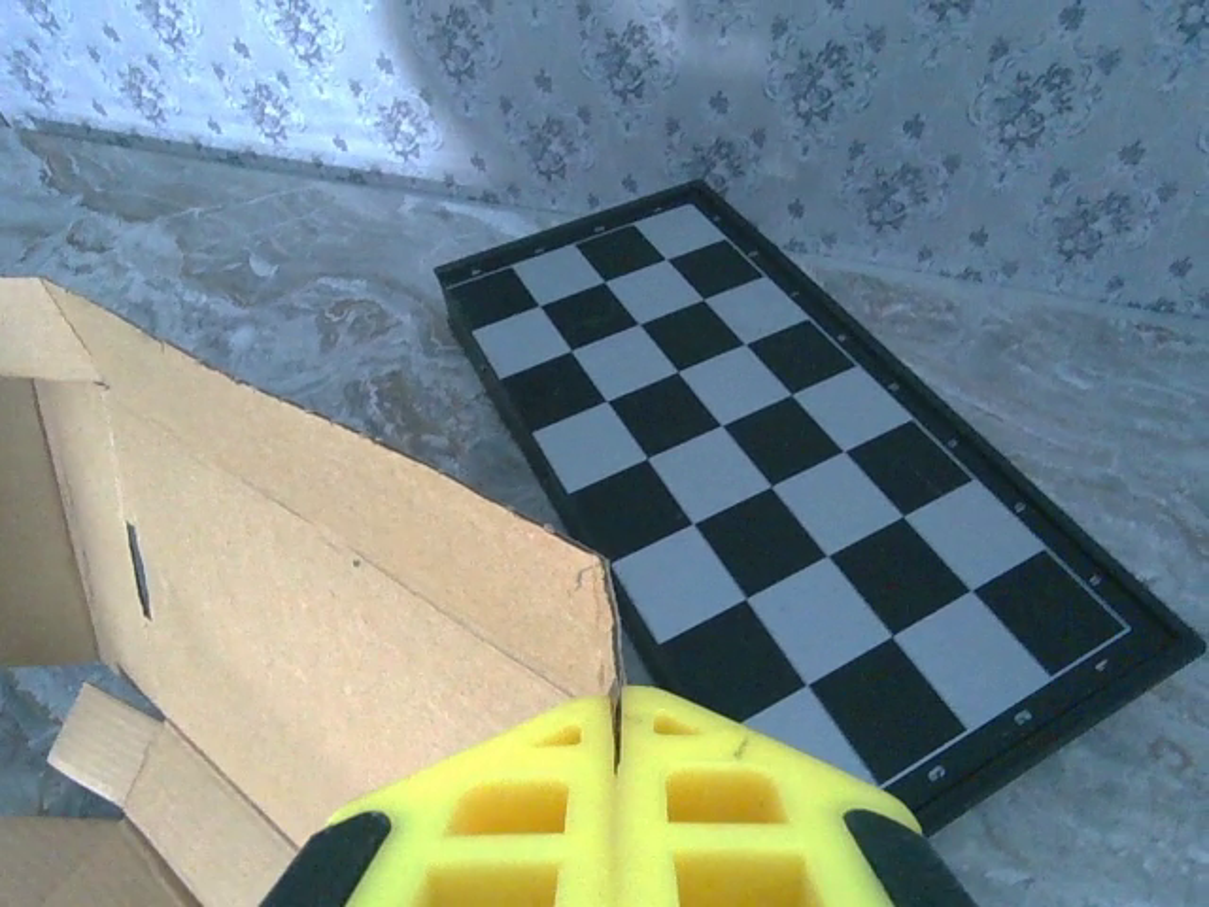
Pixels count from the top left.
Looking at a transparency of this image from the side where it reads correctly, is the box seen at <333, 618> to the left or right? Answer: left
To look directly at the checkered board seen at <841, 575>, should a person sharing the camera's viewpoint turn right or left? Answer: right
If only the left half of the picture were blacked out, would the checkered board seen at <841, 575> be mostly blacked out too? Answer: no
